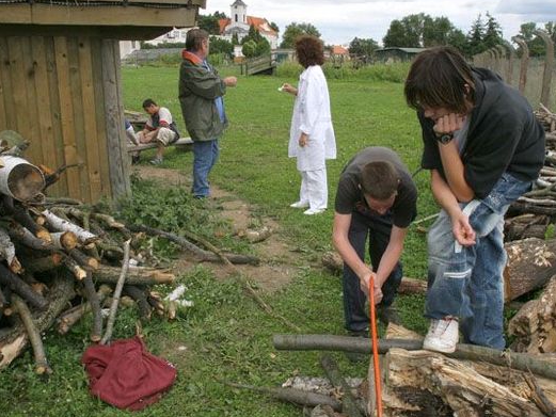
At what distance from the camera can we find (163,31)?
6.25 meters

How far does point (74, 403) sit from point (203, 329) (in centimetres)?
113

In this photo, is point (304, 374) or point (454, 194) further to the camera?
point (304, 374)

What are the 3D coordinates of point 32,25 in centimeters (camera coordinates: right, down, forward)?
(-223, -167, 548)

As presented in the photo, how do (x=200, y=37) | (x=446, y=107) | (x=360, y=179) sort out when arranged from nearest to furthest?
(x=446, y=107) → (x=360, y=179) → (x=200, y=37)

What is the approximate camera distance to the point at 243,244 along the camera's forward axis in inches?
240

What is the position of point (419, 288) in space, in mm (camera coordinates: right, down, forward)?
(1189, 670, 4978)

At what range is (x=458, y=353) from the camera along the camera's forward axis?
10.4 feet

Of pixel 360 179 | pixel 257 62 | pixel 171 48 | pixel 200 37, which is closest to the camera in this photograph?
pixel 360 179

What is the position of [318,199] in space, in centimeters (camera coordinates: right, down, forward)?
(50, -11, 733)

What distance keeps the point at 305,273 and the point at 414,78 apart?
303 cm

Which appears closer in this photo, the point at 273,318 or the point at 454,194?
the point at 454,194

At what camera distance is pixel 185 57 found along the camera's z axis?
23.9ft

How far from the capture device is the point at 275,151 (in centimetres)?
1128

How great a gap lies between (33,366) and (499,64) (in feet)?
57.9

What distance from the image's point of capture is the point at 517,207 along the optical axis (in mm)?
6106

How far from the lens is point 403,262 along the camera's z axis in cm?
571

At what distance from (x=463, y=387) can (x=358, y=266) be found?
90cm

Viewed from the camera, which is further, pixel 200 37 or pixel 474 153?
pixel 200 37

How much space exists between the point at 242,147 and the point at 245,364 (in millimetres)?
8020

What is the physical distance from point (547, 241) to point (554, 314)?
144 centimetres

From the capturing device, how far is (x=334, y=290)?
515 cm

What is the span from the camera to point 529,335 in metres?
3.90
